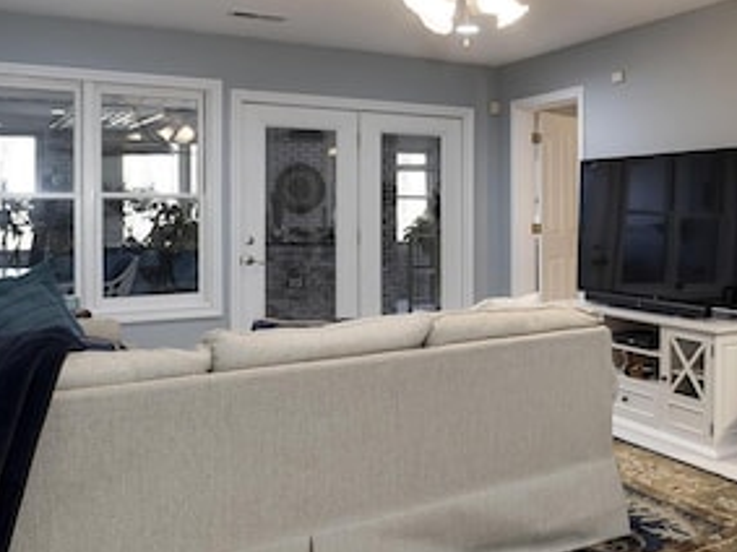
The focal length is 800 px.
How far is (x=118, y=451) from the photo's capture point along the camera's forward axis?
2.24 metres

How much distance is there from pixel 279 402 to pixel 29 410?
2.02 ft

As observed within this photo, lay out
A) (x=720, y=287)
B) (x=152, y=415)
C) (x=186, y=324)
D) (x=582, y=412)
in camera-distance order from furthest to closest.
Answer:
1. (x=186, y=324)
2. (x=720, y=287)
3. (x=582, y=412)
4. (x=152, y=415)

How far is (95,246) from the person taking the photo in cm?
542

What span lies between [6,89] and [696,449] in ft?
14.6

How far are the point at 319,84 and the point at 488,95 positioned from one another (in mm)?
1415

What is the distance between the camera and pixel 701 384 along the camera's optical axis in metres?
3.79

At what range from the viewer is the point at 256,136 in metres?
5.73

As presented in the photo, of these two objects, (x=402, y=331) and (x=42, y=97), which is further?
(x=42, y=97)

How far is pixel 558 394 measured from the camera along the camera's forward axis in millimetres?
2812

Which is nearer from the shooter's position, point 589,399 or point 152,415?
point 152,415

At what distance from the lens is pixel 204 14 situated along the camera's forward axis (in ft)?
16.3

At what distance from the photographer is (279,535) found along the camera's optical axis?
2434 millimetres

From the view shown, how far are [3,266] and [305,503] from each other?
3536 mm

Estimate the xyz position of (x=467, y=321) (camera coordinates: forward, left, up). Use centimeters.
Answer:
(273, -35, -15)

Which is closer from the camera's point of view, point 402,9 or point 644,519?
point 644,519

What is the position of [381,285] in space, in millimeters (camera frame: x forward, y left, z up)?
(6195, -132, -54)

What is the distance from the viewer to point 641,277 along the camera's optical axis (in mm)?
4363

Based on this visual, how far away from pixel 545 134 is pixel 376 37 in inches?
63.6

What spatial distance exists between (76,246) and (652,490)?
12.4ft

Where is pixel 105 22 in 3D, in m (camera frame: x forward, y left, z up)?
(5.25, 1.58, 1.59)

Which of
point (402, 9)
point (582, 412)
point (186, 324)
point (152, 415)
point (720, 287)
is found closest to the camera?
point (152, 415)

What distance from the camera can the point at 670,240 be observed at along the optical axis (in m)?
4.17
